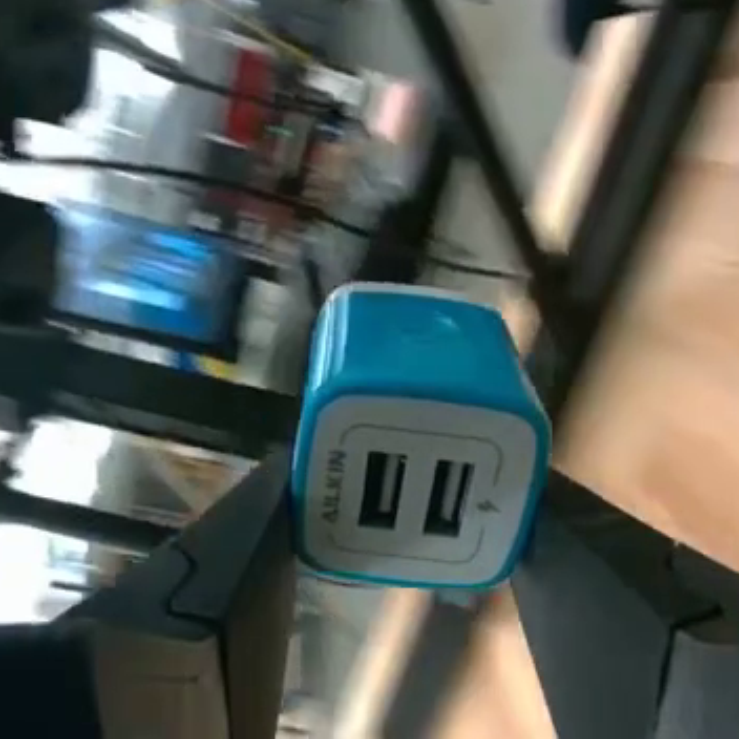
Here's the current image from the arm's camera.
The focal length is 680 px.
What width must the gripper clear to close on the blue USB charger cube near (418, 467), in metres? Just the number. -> 0.032
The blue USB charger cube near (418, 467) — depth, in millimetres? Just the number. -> 88
